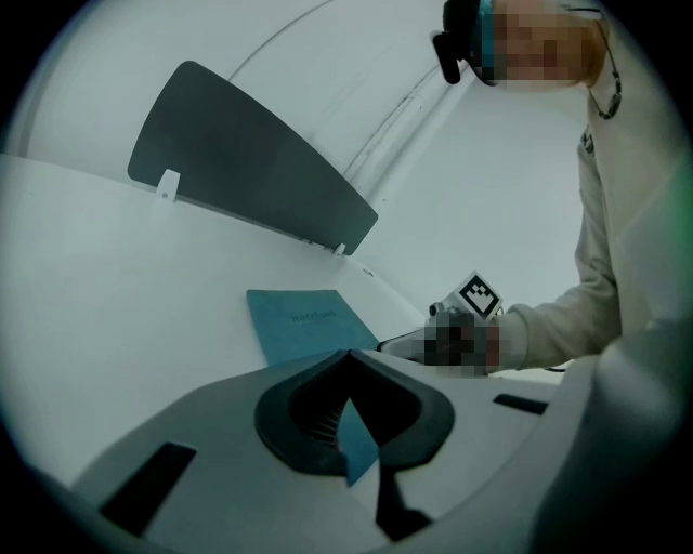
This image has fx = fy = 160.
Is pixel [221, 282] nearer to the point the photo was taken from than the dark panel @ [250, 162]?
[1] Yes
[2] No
1
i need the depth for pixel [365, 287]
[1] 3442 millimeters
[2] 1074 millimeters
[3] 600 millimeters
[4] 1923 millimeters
3
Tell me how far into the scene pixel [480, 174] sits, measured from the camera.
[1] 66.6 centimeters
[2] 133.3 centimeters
1
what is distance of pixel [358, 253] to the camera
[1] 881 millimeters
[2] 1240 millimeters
1
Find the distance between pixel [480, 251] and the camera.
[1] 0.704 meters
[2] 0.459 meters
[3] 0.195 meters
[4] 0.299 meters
1
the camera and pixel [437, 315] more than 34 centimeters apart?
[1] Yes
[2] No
2
